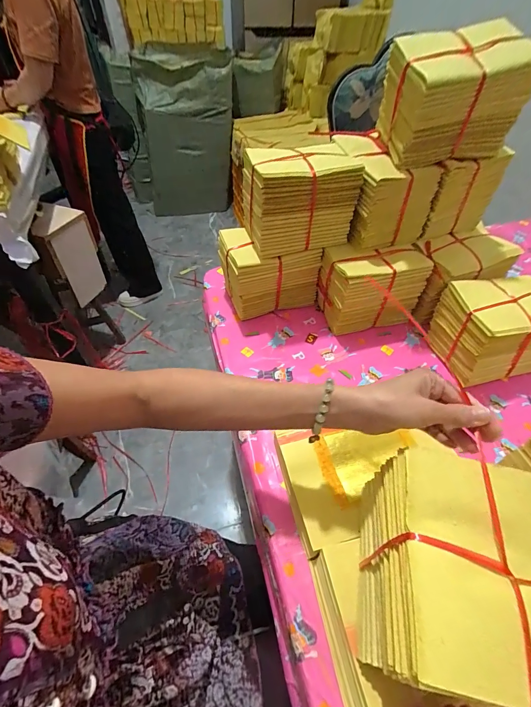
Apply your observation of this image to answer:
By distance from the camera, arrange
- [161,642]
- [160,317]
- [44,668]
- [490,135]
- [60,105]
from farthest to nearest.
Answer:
1. [160,317]
2. [60,105]
3. [490,135]
4. [161,642]
5. [44,668]

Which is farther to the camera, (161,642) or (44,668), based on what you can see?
(161,642)

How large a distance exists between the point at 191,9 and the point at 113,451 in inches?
90.52

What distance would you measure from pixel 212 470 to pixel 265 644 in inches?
26.55

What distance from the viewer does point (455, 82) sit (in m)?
0.416

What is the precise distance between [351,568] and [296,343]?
0.367 meters

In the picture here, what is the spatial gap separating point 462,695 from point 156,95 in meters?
2.514

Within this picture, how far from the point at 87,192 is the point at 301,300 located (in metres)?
1.308

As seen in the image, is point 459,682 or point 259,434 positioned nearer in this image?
point 459,682

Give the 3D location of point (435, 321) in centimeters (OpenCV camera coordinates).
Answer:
(30.9, -5.8, 60.7)

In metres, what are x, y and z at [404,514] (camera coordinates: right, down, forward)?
(0.120, 0.139, 0.289)

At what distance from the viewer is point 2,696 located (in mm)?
175

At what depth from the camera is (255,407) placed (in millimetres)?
340

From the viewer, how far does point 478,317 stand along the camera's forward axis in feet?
1.688

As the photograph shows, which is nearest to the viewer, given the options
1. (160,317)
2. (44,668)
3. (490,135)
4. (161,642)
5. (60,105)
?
(44,668)

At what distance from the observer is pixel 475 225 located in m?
0.619

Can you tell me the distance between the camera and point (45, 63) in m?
1.110

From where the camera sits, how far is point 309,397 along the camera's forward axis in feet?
1.081

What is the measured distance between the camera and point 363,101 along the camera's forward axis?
3.487 ft

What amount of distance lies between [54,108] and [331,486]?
1552 mm

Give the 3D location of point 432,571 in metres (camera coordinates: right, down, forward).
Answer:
(0.125, 0.164, 0.251)

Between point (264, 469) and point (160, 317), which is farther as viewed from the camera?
point (160, 317)

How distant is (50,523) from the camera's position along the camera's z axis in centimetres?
30.3
